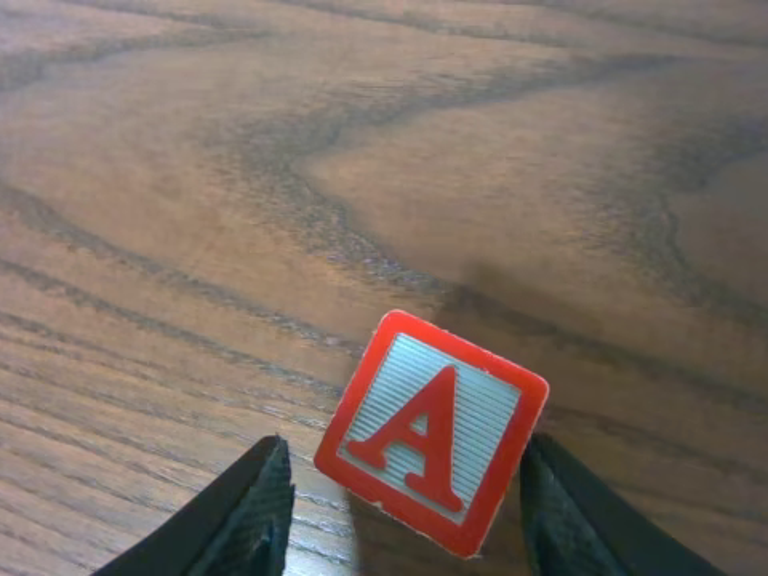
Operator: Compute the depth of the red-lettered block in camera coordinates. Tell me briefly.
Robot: Close to 78 mm.
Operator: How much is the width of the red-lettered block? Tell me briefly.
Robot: 28 mm, roughly.
